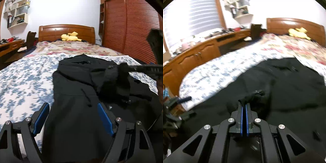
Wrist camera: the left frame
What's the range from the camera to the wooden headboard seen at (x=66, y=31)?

Its depth is about 1.562 metres.

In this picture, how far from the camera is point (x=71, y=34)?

1.537 metres, roughly.

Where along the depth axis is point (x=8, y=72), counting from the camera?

Close to 0.338 metres.

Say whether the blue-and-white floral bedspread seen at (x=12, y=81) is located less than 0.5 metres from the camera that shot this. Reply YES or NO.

YES.

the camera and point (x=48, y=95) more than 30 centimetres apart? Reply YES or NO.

NO.

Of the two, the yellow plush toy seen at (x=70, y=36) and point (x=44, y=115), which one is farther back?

That would be the yellow plush toy seen at (x=70, y=36).

